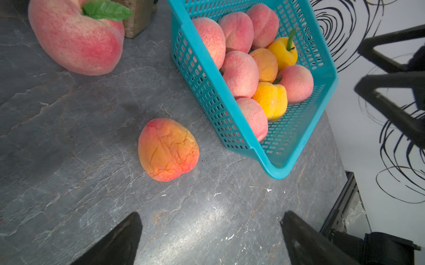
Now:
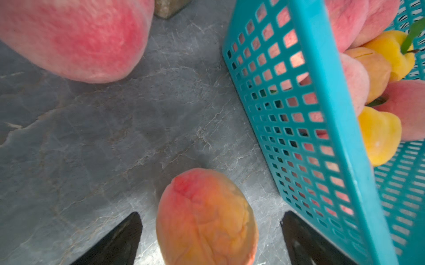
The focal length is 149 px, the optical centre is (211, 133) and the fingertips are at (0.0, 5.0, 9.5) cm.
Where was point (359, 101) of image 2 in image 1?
[251, 76]
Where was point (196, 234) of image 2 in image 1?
[159, 141]
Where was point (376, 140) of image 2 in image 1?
[271, 99]
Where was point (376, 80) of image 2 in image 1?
[269, 67]
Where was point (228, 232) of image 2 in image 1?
[176, 140]
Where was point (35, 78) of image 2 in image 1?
[53, 76]
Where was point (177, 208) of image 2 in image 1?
[148, 132]
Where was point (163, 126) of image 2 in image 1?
[137, 103]
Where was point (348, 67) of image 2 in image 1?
[241, 58]
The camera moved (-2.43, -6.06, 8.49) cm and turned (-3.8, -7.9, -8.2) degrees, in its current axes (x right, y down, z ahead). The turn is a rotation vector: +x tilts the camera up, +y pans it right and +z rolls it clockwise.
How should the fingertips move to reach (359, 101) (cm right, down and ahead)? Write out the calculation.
In image 1: (251, 76)
Lens distortion: small
With the camera's turn undone = (251, 76) rotated by (3.8, 7.9, 8.2) degrees = (285, 69)
Shift in x = 285 - 359 = -74 px
Pixels from centre = 285 - 211 = 74 px
Depth = (focal length × move right - pixels from centre × move ahead) / shift = (149 × (-2.43) - 74 × 8.49) / (-74) = (-362.07 - 628.26) / (-74) = -990.33 / (-74) = 13.4 cm
Right of the camera ≈ 13.4 cm
Down from the camera ≈ -2.7 cm
Offset = (right, down, depth) - fingertips = (13.4, -2.7, 13.4) - (0.0, 5.0, 9.5) = (13.4, -7.7, 3.9) cm
Between the fingers? no
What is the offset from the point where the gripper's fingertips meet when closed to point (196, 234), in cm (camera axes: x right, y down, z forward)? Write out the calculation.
In image 1: (159, 141)
Lens distortion: small
With the camera's turn undone = (159, 141) rotated by (3.8, 7.9, 8.2) degrees = (181, 125)
Shift in y = 125 - 234 = -109 px
Pixels from centre = 125 - 133 = -8 px
Depth = (focal length × move down - pixels from centre × move ahead) / shift = (149 × (-6.06) - (-8) × 8.49) / (-109) = (-902.94 - (-67.92)) / (-109) = -835.02 / (-109) = 7.7 cm
Right of the camera ≈ -0.7 cm
Down from the camera ≈ 4.9 cm
Offset = (right, down, depth) - fingertips = (-0.7, 4.9, 7.7) - (0.0, 5.0, 9.5) = (-0.7, -0.1, -1.8) cm
Between the fingers? maybe
